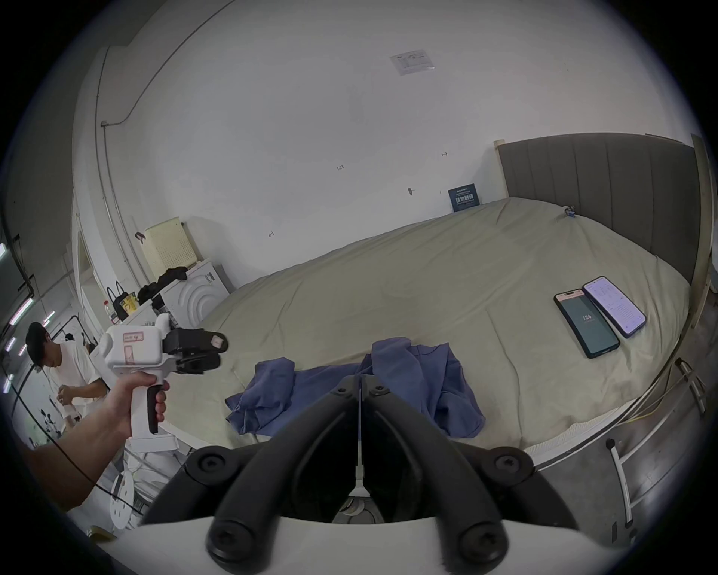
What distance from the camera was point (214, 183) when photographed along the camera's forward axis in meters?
1.25

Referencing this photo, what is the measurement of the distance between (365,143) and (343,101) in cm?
31.3

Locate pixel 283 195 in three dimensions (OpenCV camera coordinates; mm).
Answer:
(-499, -606, 1264)

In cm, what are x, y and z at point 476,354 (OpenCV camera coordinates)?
(19.3, 11.0, 30.4)

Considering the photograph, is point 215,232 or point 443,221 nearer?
point 443,221

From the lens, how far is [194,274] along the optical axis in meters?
1.26

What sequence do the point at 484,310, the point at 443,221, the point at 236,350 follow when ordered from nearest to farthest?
the point at 484,310 → the point at 236,350 → the point at 443,221

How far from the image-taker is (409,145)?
102.1 centimetres

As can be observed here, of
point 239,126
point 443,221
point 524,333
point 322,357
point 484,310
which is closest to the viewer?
point 524,333

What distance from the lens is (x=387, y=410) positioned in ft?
0.24

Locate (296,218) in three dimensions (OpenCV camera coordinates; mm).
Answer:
(-419, -459, 1329)

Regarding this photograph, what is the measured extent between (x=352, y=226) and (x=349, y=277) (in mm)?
625

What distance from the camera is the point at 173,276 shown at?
1.11m

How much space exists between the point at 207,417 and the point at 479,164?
1.65 m

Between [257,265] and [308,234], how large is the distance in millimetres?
532

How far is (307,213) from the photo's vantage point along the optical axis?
1.30 meters

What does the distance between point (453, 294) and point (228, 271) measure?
179.2 centimetres

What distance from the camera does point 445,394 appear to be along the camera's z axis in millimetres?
225

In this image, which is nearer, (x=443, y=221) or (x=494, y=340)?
(x=494, y=340)

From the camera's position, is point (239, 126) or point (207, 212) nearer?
point (239, 126)

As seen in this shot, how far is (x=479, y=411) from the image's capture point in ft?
0.70

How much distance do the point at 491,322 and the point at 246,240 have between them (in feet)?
5.34

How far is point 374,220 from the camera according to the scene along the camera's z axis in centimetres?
126.7
